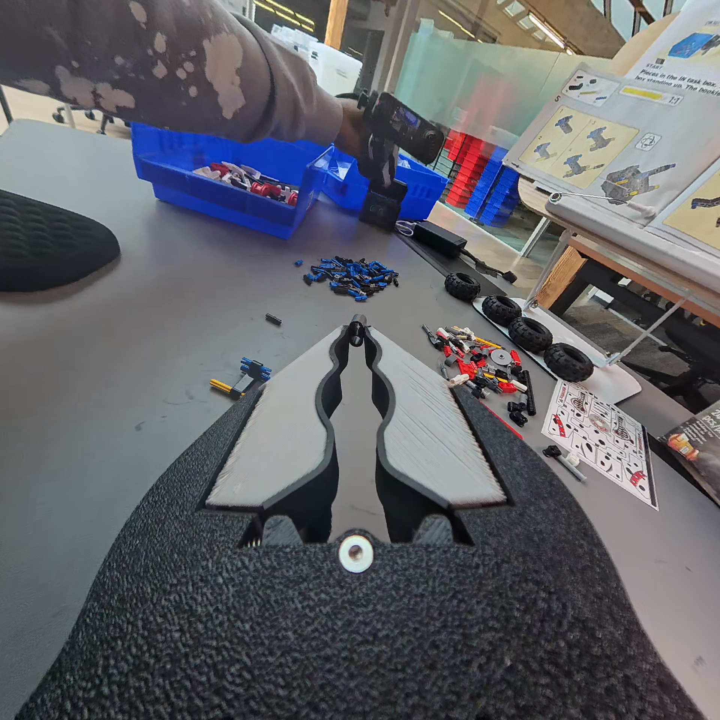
<question>Please report the distance between the lens and the surface at (x=424, y=441). Answer in cm. Digits only.</question>
<answer>7.8</answer>
<question>Where along the depth axis is the surface at (x=606, y=253), counting from the camera (cm)? Digits only.</question>
<answer>146.3</answer>
<question>From this vantage point, how far off is the surface at (x=407, y=511) (cm)? Digits only.</question>
<answer>7.2</answer>
<question>How far into the scene is the surface at (x=483, y=178), counting from the camera (cm)? Digits only.</question>
<answer>449.2</answer>
<question>Depth of the surface at (x=209, y=514) from the viewer (cm)? Digits only.</question>
<answer>6.1</answer>
<question>Please estimate how far the surface at (x=424, y=441) lies from the surface at (x=512, y=72). Answer in cm. Digits only.</question>
<answer>543.6</answer>
